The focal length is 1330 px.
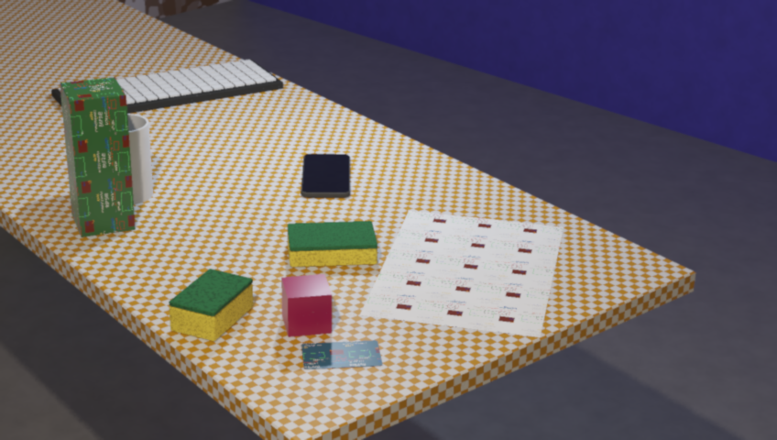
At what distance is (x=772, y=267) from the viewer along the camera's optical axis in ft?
10.512

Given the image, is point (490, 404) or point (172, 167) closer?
point (172, 167)

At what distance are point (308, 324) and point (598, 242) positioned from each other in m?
0.444

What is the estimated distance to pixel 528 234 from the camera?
5.735ft

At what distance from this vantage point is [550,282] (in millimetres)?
1626

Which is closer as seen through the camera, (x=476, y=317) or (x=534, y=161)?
(x=476, y=317)

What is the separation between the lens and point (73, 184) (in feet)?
5.595

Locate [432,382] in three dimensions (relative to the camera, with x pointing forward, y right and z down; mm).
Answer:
(1416, 46, 174)

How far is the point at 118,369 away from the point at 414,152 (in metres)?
1.026

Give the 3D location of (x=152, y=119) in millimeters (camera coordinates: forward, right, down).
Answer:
(2095, -373, -159)

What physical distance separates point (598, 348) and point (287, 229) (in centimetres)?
130.7

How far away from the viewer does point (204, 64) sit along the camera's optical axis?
92.19 inches

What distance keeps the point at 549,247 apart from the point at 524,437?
35.75 inches

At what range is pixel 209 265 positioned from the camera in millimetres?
1650

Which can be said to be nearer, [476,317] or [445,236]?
[476,317]

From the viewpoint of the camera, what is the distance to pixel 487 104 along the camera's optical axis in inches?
164.50

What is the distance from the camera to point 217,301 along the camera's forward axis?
1.489m
